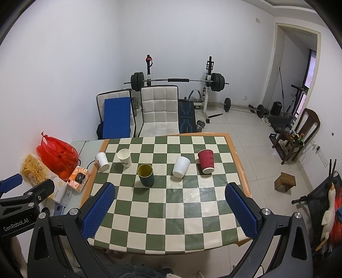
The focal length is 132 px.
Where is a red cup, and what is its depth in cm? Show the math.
Location: (206, 160)
Opposite edges: (204, 149), (208, 174)
Apparent size = sqrt((208 - 204)^2 + (174 - 149)^2) = 25 px
Real size: about 13.3 cm
Depth = focal length * real size / apparent size = 132 * 13.3 / 25 = 70.2 cm
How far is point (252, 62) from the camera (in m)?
1.87
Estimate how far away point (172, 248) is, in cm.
41.7
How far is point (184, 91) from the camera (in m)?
2.37
